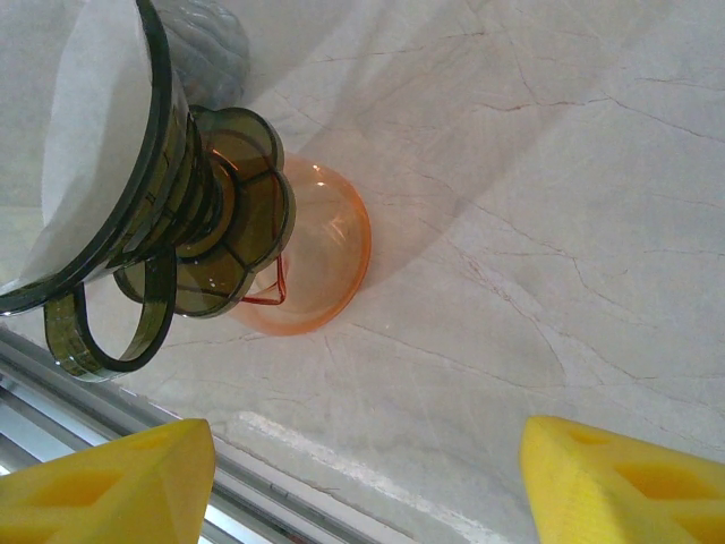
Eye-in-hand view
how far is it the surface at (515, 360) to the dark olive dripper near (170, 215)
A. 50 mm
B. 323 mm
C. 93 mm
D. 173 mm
D.

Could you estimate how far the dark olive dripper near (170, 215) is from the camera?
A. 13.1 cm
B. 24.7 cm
A.

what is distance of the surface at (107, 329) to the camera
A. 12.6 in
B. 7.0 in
A.

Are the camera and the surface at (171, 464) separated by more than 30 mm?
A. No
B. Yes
B.

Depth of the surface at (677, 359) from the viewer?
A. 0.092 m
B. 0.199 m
B.

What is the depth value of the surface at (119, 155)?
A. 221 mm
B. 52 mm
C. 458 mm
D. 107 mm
D.

